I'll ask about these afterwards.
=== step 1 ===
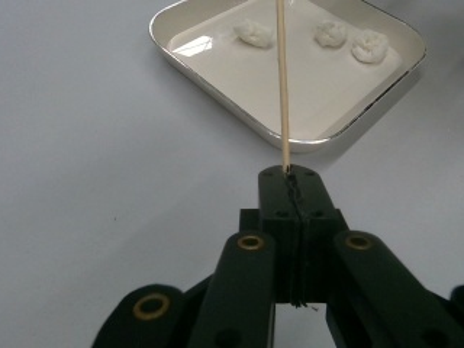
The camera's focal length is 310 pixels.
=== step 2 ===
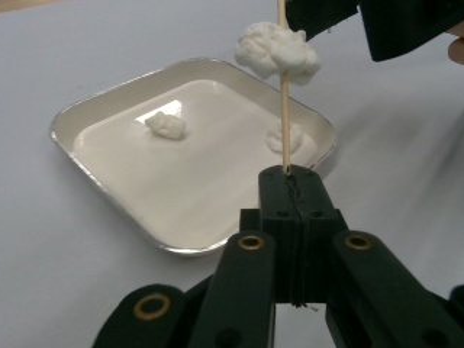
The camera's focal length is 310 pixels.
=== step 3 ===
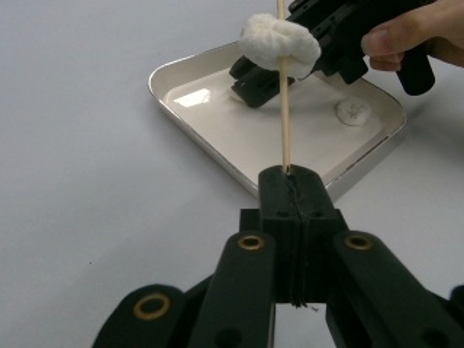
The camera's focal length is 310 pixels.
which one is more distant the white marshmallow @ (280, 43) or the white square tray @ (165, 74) white square tray
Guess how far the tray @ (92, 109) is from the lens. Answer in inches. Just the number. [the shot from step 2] 9.0
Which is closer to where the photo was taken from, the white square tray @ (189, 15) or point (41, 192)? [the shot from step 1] point (41, 192)
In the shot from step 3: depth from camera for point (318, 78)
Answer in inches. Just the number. 10.7
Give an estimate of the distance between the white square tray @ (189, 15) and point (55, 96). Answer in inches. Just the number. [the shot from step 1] 4.2
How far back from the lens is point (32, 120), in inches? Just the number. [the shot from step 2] 9.3
